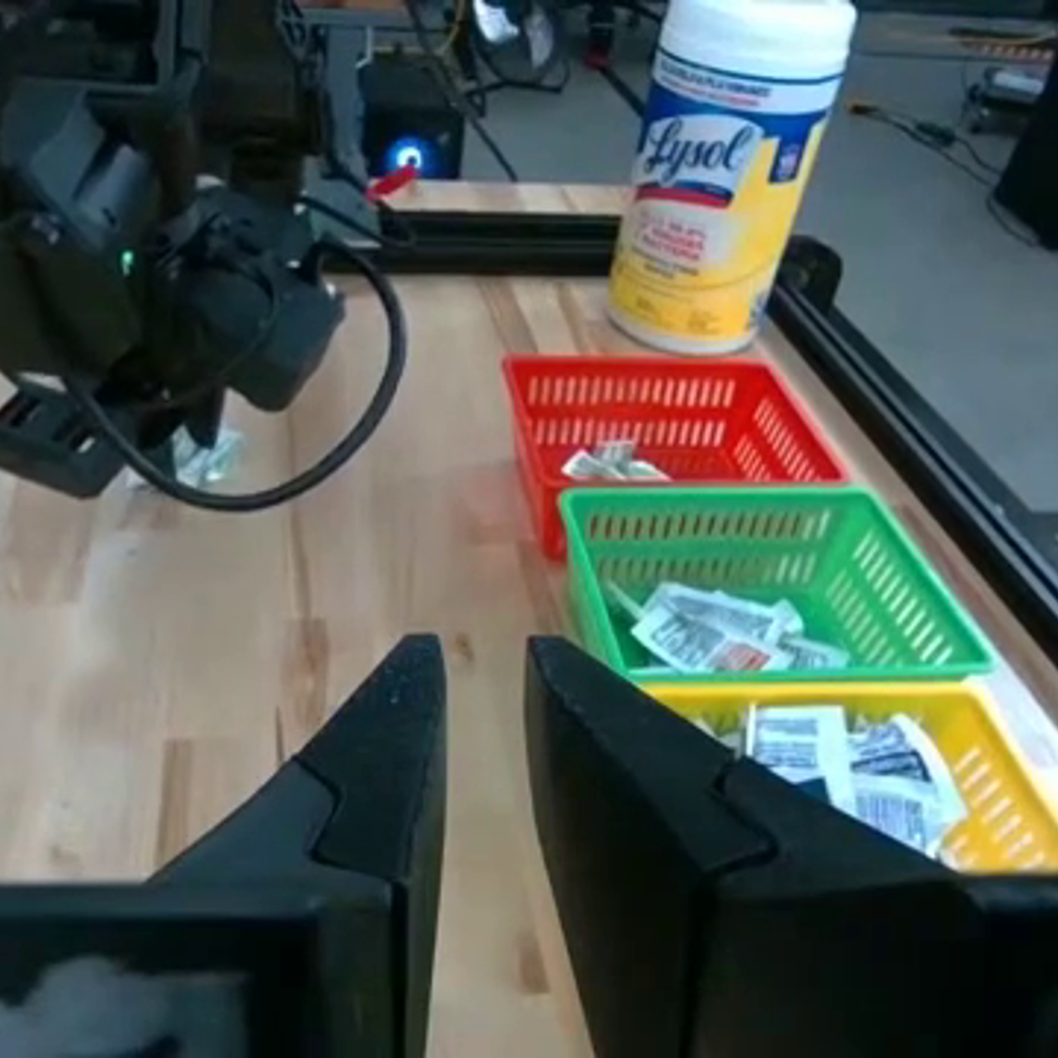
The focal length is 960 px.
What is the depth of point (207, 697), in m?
0.396
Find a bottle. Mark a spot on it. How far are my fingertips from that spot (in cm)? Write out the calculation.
Where the fingertips would meet: pixel (511, 694), depth ≈ 10.9 cm
Bottle: pixel (730, 163), depth ≈ 56.2 cm
Ahead = object depth − fingertip depth = 56.2 − 10.9 = 45.3 cm
Right of the fingertips ≈ 17.3 cm
Down from the fingertips ≈ -23.5 cm
Total distance = √(ahead² + right² + down²) = √(45.3² + 17.3² + (-23.5)²) = 53.9 cm
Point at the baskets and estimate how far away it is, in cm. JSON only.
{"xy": [674, 427], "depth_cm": 54.5}
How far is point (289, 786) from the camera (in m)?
0.070
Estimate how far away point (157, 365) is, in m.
0.374
